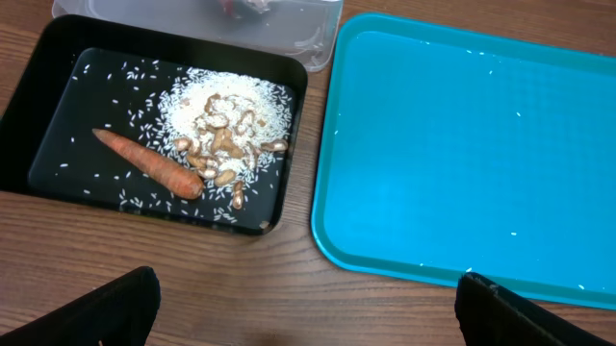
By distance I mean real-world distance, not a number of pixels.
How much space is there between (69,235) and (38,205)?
45 mm

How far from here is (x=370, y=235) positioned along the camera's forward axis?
32.2 centimetres

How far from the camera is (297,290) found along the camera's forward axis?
12.01 inches

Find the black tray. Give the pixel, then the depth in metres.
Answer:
(58,115), 0.327 metres

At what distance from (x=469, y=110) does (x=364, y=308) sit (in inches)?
10.11

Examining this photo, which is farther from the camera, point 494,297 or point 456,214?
point 456,214

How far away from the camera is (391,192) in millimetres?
335

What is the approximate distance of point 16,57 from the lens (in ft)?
1.121

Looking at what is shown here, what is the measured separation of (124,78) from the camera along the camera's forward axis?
343mm

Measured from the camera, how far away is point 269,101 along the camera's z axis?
13.77 inches

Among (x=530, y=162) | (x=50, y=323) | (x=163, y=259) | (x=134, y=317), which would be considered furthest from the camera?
(x=530, y=162)

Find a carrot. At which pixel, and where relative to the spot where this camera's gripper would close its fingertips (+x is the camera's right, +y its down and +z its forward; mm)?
(145,163), offset (-157, -43, 206)

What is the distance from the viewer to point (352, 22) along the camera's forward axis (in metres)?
0.367

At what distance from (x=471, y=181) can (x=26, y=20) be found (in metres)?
0.535

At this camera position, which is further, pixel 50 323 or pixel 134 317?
pixel 134 317

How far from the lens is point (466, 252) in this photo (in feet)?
1.067

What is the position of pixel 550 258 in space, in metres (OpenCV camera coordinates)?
(0.258, 0.090, 0.331)

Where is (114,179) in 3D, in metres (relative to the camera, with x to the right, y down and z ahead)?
(-0.198, 0.005, 0.315)

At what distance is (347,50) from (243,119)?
0.504 feet
